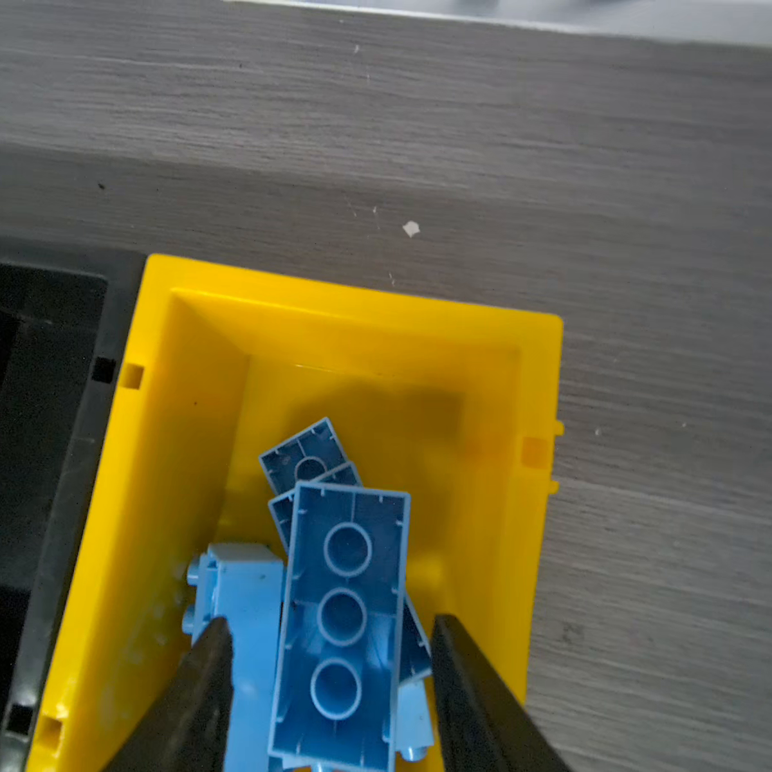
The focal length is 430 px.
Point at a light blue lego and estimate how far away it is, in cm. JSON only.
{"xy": [334, 706], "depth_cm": 10.8}
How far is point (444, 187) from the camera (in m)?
0.214
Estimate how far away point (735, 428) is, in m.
0.182
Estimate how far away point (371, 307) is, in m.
0.120
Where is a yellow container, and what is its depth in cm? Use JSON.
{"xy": [188, 491], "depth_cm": 15.4}
